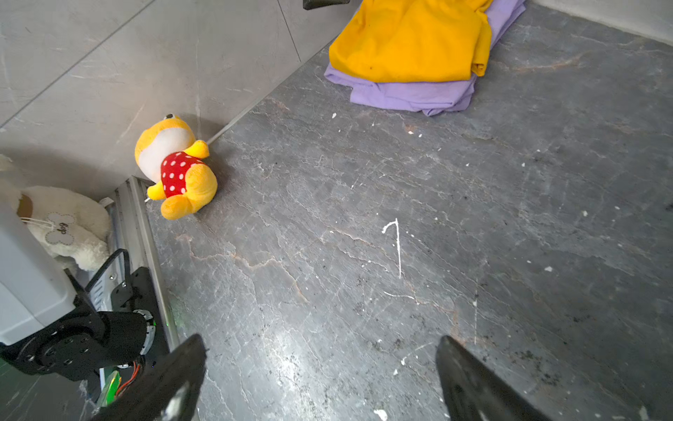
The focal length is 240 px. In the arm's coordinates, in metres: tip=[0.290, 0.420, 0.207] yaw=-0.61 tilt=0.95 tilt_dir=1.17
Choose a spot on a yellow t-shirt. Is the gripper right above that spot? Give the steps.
Yellow t-shirt: at (403, 40)
Where the gripper would land: (374, 339)
Error right in the picture ≈ 0.073 m
Error up in the picture ≈ 0.341 m
Picture right, in the arm's axes = (cos(yaw), sin(yaw)) = (cos(-0.61), sin(-0.61)) = (0.820, -0.573)
Picture up, in the arm's axes = (-sin(yaw), cos(yaw)) = (0.573, 0.820)
Move = error right * picture right + error up * picture up = 0.073 * (0.820, -0.573) + 0.341 * (0.573, 0.820) = (0.255, 0.238) m
Target = tip + move = (0.290, 0.420) + (0.255, 0.238) = (0.545, 0.658) m
Distance to move = sqrt(0.255^2 + 0.238^2) = 0.349 m
Lined up (within 0.02 m)? 0.349 >= 0.02, so no
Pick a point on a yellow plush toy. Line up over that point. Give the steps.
Yellow plush toy: at (169, 151)
Where the gripper would land: (374, 339)
Error right in the picture ≈ -0.309 m
Error up in the picture ≈ 0.253 m
Picture right, in the arm's axes = (cos(yaw), sin(yaw)) = (cos(-0.61), sin(-0.61)) = (0.820, -0.573)
Picture up, in the arm's axes = (-sin(yaw), cos(yaw)) = (0.573, 0.820)
Move = error right * picture right + error up * picture up = -0.309 * (0.820, -0.573) + 0.253 * (0.573, 0.820) = (-0.108, 0.385) m
Target = tip + move = (0.290, 0.420) + (-0.108, 0.385) = (0.182, 0.805) m
Distance to move = sqrt((-0.108)^2 + 0.385^2) = 0.400 m
Already lined up (within 0.02 m)? 0.400 >= 0.02, so no
